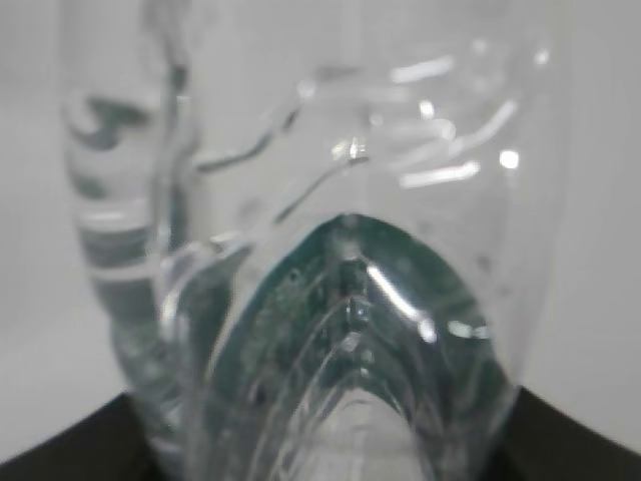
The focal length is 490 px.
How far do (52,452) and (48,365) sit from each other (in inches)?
12.11

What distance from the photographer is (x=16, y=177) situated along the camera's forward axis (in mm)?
285

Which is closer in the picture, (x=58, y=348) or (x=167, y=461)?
(x=167, y=461)

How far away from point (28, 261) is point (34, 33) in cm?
13.4

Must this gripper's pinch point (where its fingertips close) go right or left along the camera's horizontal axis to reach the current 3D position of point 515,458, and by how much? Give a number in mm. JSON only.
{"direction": "right", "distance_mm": 25}

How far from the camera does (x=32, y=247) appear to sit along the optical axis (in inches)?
11.96

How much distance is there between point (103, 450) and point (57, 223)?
29.7cm

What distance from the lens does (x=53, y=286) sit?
1.071 feet

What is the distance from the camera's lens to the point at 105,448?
65 millimetres

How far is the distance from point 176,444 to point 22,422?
299 mm

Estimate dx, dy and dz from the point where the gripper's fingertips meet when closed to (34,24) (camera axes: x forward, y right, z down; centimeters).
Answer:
(16.6, -16.6, -14.0)

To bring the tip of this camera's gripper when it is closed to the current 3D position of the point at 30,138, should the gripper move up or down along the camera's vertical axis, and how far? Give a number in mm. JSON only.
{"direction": "up", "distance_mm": 74}

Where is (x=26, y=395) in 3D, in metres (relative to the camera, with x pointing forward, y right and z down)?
(0.309, -0.184, 0.108)

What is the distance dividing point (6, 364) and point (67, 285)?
0.064m

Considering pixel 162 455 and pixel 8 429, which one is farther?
pixel 8 429

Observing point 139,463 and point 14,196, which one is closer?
point 139,463

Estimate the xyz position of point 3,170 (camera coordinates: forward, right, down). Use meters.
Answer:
(0.274, -0.177, -0.028)

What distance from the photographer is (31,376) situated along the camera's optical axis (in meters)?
0.312

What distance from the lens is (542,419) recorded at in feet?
0.238

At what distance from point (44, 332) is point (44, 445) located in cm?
29.6

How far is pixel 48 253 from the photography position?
31.7 cm

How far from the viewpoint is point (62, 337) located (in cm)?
34.0

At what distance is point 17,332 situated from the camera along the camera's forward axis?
11.73 inches

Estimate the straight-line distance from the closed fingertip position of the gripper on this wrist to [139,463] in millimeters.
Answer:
64

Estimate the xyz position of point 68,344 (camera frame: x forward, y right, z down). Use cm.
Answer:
(34.7, -17.8, 8.5)
